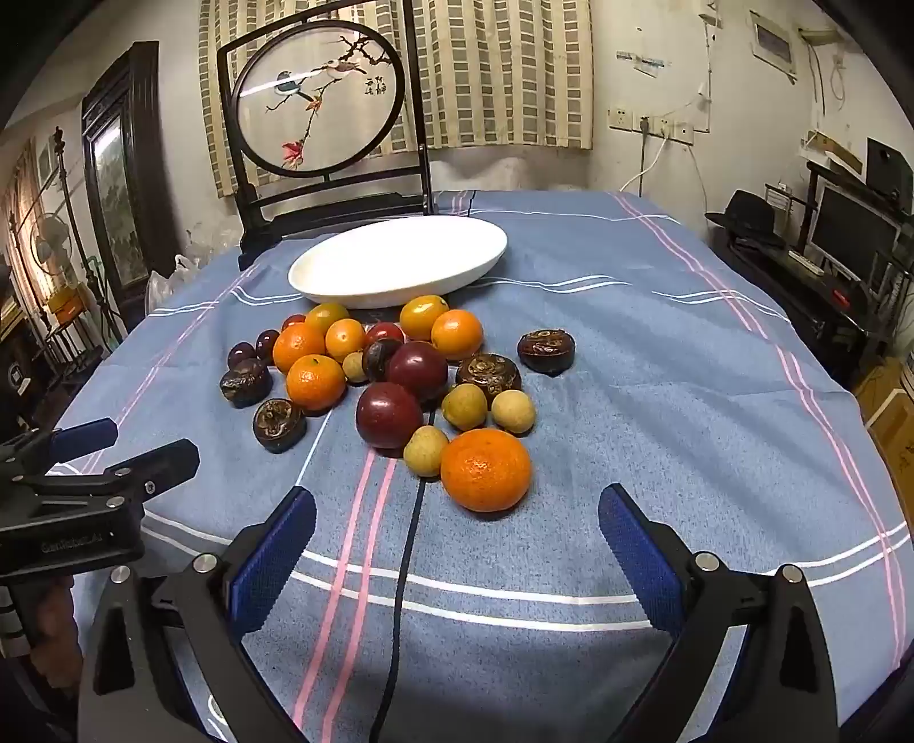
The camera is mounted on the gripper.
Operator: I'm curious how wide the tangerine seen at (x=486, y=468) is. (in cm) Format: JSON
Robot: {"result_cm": 4}
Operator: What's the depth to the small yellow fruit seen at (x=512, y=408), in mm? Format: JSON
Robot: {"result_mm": 199}
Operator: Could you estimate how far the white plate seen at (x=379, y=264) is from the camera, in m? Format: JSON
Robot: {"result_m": 0.41}
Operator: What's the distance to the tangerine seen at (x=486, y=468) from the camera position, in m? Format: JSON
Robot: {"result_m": 0.15}
